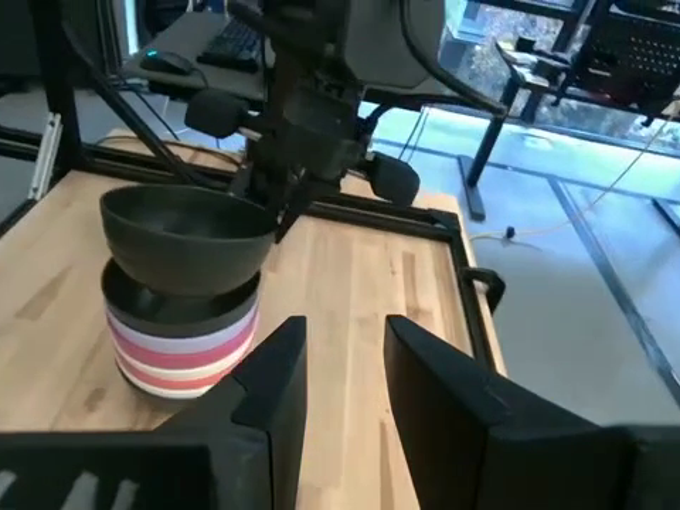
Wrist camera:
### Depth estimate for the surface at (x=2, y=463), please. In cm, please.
That's 3.3 cm.

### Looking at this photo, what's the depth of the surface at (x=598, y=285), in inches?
About 99.6 in from the camera.

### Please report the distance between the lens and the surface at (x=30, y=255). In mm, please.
About 639 mm from the camera.

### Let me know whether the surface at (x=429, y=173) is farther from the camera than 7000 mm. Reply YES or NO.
NO.

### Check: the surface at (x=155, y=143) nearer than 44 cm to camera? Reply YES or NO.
NO.

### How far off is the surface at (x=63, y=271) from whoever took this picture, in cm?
63.0 cm or so.

